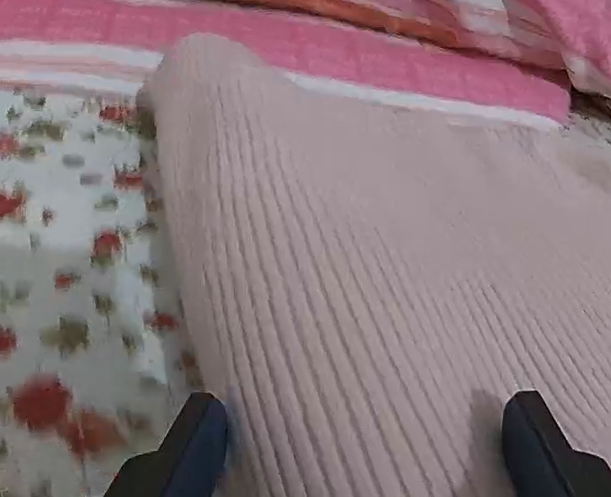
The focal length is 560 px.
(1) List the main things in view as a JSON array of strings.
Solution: ["pale pink ribbed garment", "white sheet with red and green floral print", "pink, white and orange striped cloth", "two dark gripper tips"]
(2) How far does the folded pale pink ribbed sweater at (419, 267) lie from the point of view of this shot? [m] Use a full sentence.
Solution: The depth at the folded pale pink ribbed sweater at (419, 267) is 0.157 m.
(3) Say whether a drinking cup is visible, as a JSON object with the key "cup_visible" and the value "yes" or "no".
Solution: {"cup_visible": "no"}
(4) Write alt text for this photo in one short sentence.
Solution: A pale pink ribbed garment lies on a floral sheet in front of the dark tips of a gripper.
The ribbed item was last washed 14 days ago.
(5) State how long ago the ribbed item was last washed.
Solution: 14 days ago
